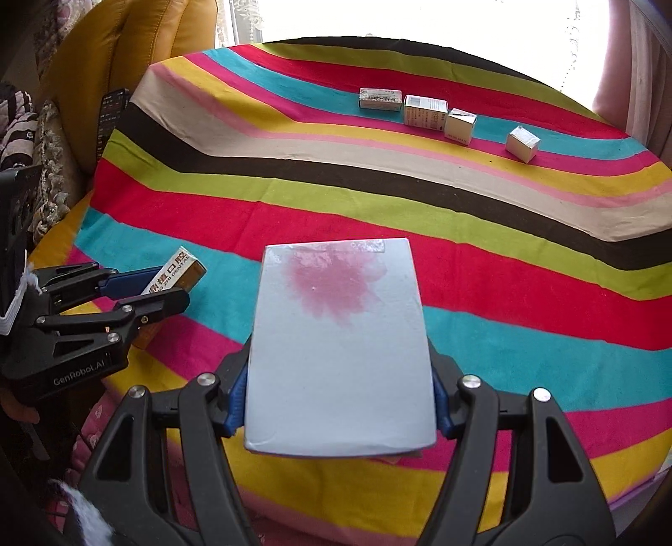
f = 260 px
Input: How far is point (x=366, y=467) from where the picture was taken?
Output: 104 mm
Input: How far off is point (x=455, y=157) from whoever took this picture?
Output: 269 mm
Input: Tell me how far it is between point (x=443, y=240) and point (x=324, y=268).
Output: 115 mm
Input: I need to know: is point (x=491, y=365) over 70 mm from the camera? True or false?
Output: true
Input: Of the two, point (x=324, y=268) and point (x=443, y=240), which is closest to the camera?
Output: point (x=324, y=268)
